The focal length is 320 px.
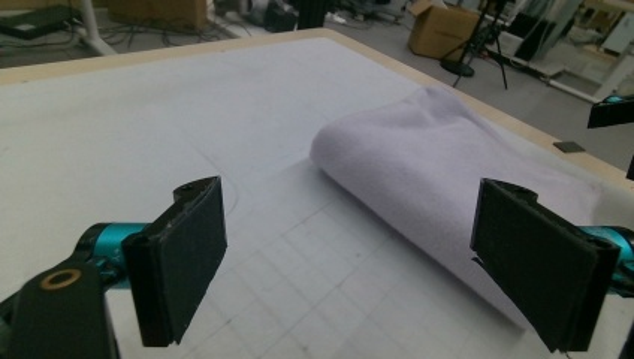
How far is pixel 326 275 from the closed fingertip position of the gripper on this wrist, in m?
0.096

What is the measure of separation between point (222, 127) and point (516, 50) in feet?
10.985

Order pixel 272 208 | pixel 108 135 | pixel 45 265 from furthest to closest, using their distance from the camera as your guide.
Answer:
pixel 108 135
pixel 272 208
pixel 45 265

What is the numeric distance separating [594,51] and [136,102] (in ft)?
14.467

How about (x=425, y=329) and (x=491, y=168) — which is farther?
(x=491, y=168)

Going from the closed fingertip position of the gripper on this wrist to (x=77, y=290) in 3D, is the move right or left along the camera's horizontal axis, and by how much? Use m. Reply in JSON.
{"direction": "left", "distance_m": 0.050}

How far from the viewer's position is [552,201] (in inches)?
9.53

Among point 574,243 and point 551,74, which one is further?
point 551,74

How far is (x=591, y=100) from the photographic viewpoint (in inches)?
101.31

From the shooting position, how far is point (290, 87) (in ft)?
1.212

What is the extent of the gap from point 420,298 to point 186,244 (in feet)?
0.540

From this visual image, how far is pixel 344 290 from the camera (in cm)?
18.8

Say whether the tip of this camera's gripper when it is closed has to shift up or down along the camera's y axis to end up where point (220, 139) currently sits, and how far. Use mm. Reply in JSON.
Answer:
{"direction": "up", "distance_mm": 39}

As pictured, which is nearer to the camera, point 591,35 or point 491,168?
point 491,168

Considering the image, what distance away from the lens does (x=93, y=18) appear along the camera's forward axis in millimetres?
1539

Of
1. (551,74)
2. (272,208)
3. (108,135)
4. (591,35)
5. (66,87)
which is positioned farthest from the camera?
(591,35)

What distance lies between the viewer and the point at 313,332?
0.544ft

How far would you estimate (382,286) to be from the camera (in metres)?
0.195

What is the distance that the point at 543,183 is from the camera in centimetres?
25.9

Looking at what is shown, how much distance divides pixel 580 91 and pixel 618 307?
3233 millimetres

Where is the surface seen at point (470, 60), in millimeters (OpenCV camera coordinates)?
(1238, -944, 2585)

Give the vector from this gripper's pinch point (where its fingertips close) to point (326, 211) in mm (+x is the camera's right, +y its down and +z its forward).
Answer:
(-3, 17, 120)

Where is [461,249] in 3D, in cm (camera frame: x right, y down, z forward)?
(8.5, 4.2, 19.0)

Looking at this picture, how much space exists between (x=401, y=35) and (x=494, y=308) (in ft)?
10.401

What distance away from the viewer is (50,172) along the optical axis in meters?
0.210

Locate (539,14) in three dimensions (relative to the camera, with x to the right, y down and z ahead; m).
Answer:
(1.965, -1.445, 2.829)

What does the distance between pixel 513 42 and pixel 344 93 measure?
10.311ft
